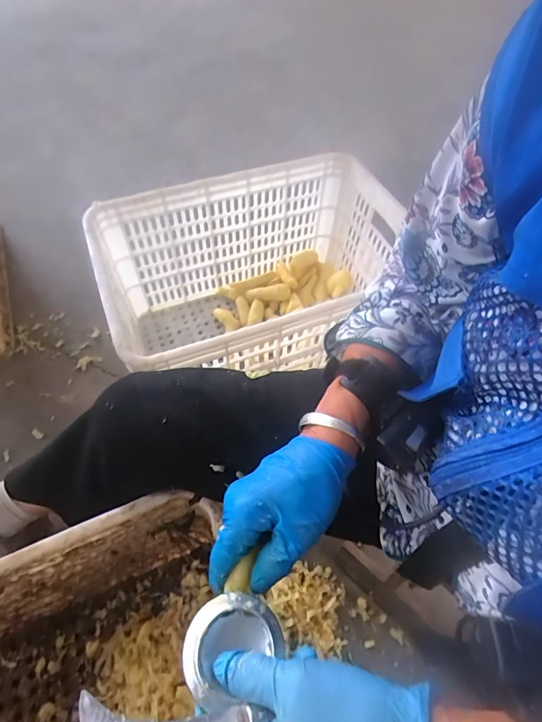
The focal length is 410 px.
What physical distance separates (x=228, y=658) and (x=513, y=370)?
0.24m

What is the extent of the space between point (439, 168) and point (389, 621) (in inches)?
24.33

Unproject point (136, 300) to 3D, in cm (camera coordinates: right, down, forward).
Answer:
(-28.9, -12.9, 87.0)

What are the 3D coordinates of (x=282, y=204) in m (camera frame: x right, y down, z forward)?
(0.025, -0.326, 0.844)

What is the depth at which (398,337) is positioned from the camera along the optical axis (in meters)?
0.34

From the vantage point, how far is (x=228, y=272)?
0.93 meters

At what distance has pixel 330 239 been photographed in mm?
963

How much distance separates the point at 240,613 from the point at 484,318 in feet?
0.82

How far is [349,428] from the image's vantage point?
0.32 metres

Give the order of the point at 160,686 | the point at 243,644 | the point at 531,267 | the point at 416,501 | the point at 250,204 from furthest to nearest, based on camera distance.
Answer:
the point at 250,204
the point at 160,686
the point at 416,501
the point at 243,644
the point at 531,267

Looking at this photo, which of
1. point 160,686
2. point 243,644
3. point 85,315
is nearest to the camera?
point 243,644

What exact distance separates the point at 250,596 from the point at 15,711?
53.0cm

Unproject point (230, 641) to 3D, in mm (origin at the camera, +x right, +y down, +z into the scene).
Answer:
(-26, 179, 259)

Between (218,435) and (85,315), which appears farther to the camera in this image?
(85,315)

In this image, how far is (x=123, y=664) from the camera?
560mm

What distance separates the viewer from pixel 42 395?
79.5 cm

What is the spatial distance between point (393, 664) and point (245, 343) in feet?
1.70

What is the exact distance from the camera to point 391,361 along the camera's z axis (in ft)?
1.11

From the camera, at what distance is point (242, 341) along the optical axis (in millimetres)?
569

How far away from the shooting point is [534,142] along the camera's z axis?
20.5 cm

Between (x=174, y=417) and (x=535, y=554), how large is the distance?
297mm

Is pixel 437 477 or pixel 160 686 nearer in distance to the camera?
pixel 437 477
